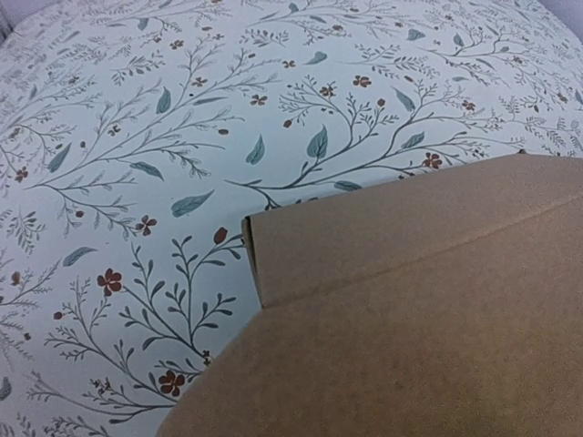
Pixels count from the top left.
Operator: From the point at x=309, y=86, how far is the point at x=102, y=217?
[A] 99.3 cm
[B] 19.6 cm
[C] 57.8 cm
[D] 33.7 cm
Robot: B
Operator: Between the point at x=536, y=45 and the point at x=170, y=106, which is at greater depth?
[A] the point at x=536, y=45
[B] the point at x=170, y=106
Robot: A
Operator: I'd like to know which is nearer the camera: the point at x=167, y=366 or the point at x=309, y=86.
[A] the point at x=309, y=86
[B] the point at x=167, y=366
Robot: B
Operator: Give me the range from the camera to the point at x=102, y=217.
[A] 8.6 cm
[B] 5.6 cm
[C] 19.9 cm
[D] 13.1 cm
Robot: C
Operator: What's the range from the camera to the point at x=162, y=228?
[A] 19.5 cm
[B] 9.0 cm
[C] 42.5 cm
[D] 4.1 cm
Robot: A
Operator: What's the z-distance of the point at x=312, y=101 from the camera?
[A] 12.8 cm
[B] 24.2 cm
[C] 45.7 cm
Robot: B
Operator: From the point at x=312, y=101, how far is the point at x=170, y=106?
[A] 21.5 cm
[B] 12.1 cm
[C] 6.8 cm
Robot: B
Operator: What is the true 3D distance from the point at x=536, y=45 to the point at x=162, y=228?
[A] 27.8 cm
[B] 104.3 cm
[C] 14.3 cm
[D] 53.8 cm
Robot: D
